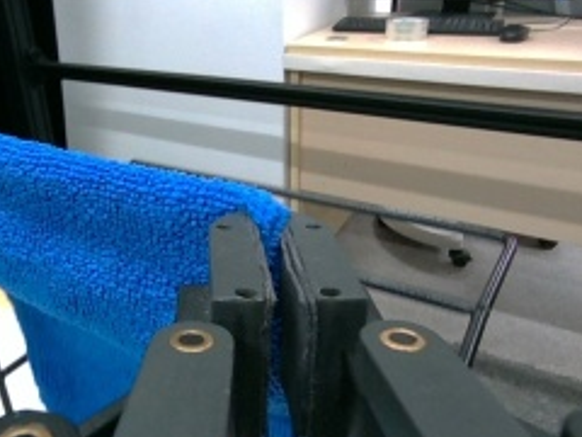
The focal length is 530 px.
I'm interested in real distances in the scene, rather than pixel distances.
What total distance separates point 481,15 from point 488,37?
24.5 cm

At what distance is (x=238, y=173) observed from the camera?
164.3 cm

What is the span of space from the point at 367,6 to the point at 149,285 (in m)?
1.832

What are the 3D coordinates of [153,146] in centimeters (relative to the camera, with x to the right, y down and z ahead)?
(-46.8, -24.4, 175.1)

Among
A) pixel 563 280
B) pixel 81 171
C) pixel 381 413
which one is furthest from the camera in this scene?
pixel 563 280

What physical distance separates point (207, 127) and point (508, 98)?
832 mm

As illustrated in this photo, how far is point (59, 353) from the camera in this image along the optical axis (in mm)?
170

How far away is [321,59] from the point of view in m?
1.358

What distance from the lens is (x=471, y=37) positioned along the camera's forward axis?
143.4 cm

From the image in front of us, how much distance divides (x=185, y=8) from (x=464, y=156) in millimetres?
851

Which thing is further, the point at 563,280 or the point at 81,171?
the point at 563,280

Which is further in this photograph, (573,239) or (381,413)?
(573,239)

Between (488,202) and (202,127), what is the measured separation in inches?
32.92

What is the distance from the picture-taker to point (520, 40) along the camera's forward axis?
134.5cm

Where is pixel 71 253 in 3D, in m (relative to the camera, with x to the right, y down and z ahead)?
(-0.061, 0.010, 0.140)

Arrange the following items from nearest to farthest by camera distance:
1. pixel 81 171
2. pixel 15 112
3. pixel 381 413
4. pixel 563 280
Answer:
pixel 381 413
pixel 81 171
pixel 15 112
pixel 563 280

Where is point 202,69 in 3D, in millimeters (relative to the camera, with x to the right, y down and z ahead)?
(-262, -437, 1525)

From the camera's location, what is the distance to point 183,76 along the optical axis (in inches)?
47.32

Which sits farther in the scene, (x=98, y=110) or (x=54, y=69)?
(x=98, y=110)

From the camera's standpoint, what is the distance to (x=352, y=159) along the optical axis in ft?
4.904

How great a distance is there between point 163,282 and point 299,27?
143.6 cm

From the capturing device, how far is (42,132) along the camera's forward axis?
1554 mm

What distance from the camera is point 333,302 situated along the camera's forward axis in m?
0.079
